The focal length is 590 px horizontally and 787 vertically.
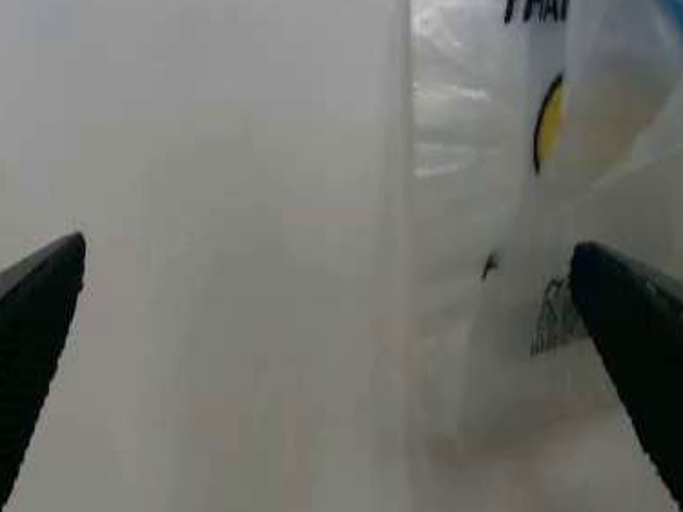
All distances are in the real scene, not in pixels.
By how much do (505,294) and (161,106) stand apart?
0.942 ft

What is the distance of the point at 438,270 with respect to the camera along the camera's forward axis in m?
0.465

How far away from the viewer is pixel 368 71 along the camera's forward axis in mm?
447

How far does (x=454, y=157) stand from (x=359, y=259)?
0.093 meters

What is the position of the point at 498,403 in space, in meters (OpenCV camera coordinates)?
(0.128, 0.092, 0.508)

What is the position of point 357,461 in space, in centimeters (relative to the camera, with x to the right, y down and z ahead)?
(1.2, 13.1, 50.6)

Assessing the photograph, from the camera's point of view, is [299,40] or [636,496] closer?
[299,40]

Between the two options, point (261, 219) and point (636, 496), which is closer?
point (261, 219)

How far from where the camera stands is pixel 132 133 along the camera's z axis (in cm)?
41.7

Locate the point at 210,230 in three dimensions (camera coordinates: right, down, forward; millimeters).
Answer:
(-101, -15, 443)

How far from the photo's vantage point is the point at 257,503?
494mm

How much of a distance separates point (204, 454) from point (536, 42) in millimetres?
349

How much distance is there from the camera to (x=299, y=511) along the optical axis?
0.503 metres

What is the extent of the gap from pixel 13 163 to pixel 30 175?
1.3 centimetres

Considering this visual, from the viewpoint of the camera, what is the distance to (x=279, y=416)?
19.01 inches

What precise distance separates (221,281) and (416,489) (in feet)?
0.722

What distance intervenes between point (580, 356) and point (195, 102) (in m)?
0.351

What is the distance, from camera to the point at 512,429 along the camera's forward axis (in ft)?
1.713

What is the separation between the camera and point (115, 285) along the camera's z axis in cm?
43.5

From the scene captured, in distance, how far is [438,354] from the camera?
0.482 metres
